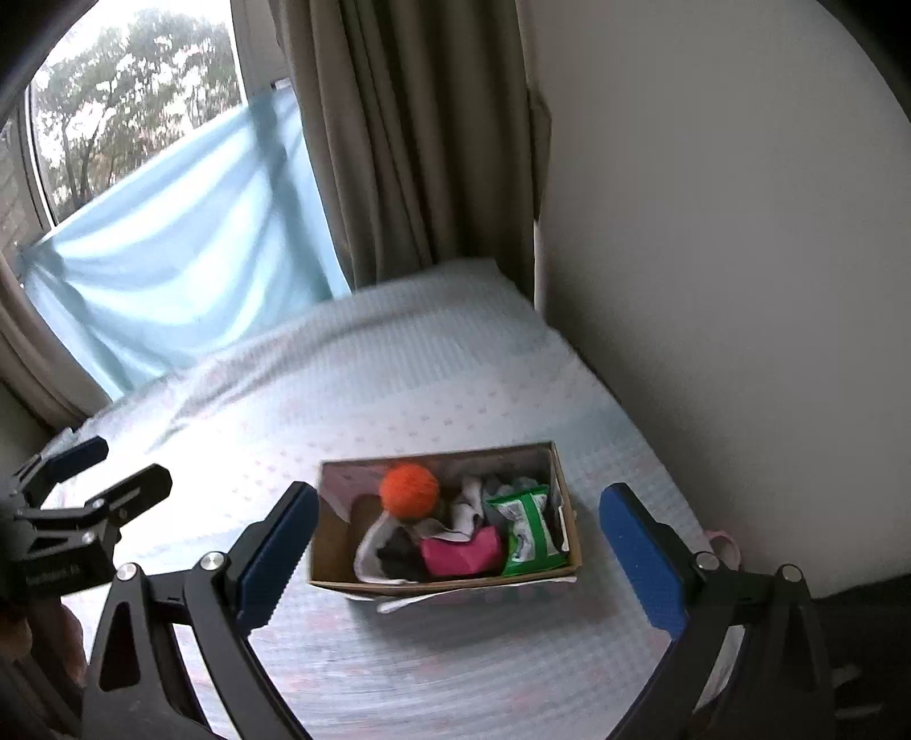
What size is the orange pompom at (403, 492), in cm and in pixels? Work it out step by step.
Actual size ≈ 7.5 cm
Edge pixels: (378, 492), (439, 492)
Size in pixels = 439 − 378 = 61 px
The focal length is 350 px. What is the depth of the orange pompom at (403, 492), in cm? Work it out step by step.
Depth = focal length × actual size ÷ size in pixels = 350 × 7.5 ÷ 61 = 43.0 cm
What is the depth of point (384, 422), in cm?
59.1
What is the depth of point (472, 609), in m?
0.377
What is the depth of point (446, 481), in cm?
46.5
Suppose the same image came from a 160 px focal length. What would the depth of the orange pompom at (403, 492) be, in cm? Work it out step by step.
Depth = focal length × actual size ÷ size in pixels = 160 × 7.5 ÷ 61 = 19.7 cm
